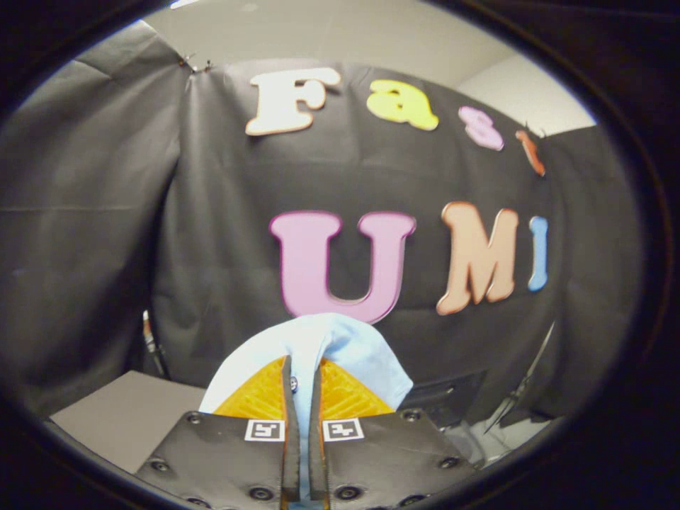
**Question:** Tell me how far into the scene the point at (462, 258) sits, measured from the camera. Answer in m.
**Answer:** 0.552

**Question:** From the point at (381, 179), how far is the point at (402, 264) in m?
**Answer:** 0.236

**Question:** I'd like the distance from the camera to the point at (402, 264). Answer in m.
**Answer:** 0.533

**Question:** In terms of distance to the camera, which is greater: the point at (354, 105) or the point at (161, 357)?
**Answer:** point at (354, 105)

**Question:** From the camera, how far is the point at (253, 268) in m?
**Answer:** 0.485

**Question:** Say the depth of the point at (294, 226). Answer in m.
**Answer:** 0.498

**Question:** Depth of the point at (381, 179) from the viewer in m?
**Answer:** 0.529

